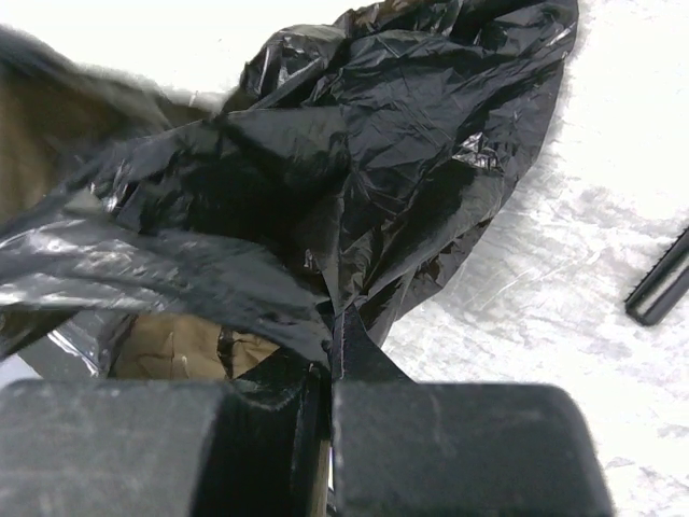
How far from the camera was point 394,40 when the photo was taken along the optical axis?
0.898ft

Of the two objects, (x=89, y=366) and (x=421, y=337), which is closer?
(x=421, y=337)

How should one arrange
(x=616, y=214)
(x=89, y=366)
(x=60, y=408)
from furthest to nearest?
(x=89, y=366) → (x=616, y=214) → (x=60, y=408)

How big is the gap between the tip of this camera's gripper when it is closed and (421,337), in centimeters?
19.6

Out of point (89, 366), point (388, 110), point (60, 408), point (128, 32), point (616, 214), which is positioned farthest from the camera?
point (89, 366)

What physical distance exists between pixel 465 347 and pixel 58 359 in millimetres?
404

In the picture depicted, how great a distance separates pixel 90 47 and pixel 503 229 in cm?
40.2

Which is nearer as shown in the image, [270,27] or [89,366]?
[270,27]

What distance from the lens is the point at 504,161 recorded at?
280 millimetres

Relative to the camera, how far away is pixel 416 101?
0.27 metres

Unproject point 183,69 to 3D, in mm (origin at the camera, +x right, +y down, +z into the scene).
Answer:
(-147, -162, 365)

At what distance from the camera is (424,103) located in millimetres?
272

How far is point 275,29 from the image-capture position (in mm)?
339

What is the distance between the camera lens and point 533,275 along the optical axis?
11.99 inches

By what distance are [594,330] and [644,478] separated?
11.2cm

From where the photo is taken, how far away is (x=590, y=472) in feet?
0.10

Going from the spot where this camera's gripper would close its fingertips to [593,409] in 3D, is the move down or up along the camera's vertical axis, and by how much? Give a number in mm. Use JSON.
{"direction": "down", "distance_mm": 92}

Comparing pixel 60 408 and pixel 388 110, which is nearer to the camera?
pixel 60 408

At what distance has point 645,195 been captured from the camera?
28.1 cm

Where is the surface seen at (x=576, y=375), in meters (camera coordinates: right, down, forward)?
(0.161, 0.086, 0.303)

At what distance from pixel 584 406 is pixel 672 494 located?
0.08 m

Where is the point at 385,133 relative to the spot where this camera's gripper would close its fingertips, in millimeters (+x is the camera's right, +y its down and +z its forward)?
(25, -94, 108)

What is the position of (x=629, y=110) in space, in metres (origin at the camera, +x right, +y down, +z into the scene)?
(0.184, -0.097, 0.279)

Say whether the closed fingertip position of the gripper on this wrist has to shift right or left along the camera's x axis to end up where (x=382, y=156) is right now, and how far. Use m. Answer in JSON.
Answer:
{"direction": "right", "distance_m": 0.023}

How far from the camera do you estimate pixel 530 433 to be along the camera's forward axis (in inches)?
1.23

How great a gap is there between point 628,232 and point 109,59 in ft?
1.49

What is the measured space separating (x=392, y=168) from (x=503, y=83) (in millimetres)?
106
